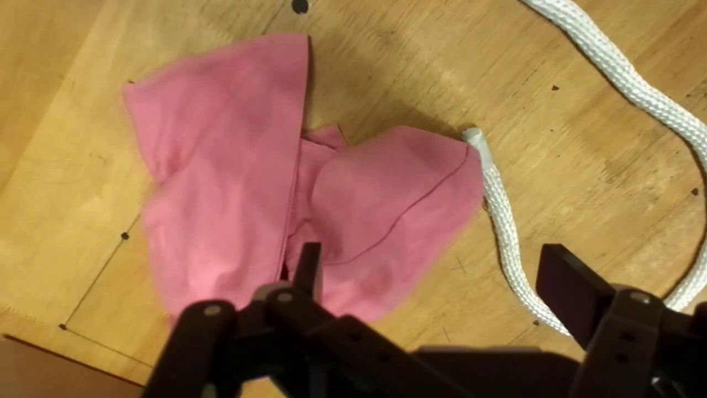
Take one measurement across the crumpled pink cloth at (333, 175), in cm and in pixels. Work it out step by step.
Physical size ≈ 21.5 cm
Opposite edges: (146, 203), (478, 155)
Size in the image = √((478 - 146)² + (203 - 155)²) = 335 px
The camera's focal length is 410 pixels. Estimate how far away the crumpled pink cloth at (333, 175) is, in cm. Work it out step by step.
Distance from the camera = focal length · physical size / size in the image = 410 · 21.5 / 335 = 26.3 cm
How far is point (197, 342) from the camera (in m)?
0.10
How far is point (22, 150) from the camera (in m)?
0.26
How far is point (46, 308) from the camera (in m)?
0.32
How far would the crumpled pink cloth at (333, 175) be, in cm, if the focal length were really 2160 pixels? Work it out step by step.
Distance from the camera = focal length · physical size / size in the image = 2160 · 21.5 / 335 = 138.6 cm
